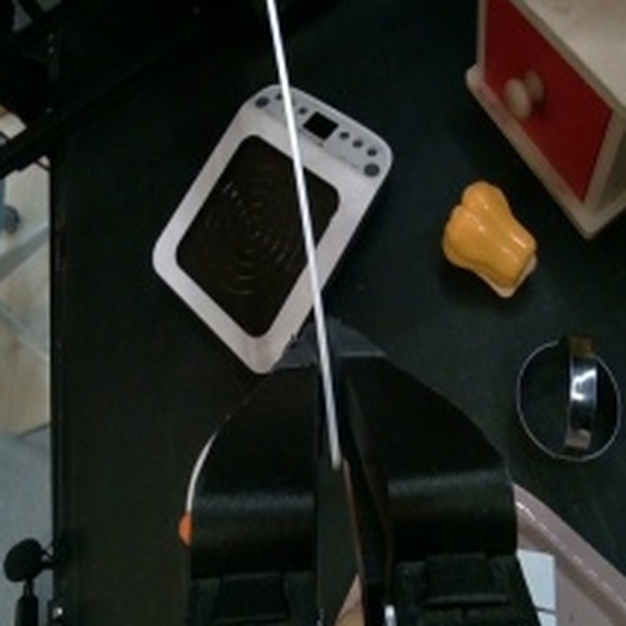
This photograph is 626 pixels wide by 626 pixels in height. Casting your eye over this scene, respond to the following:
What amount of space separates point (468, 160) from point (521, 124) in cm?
4.9

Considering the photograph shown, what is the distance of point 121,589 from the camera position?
40.0 centimetres

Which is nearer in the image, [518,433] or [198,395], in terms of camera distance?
[518,433]

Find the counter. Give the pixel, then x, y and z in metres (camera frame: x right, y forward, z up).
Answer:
[104, 54], at (-0.307, 0.659, 0.285)

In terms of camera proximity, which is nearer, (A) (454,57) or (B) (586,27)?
(B) (586,27)

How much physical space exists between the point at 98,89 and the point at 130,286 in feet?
0.76

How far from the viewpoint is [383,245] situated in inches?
16.93

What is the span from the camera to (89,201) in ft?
1.90

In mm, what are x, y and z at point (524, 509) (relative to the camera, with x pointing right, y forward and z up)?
(147, 324, -102)

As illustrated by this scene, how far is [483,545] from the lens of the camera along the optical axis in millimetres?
73

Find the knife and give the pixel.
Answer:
(301, 186)

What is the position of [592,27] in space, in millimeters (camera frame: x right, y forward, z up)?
(184, 301, 141)

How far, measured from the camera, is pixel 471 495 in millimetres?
73

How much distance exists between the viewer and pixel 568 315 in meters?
0.36

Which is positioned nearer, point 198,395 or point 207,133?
point 198,395

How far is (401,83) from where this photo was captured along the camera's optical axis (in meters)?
0.48

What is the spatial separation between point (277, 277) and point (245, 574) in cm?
36.5

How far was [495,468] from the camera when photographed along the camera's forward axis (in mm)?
74

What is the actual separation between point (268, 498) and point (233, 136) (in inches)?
18.14

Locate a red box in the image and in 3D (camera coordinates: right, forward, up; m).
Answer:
[589, 69], at (0.177, 0.294, 0.117)

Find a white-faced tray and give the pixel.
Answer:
[257, 216]
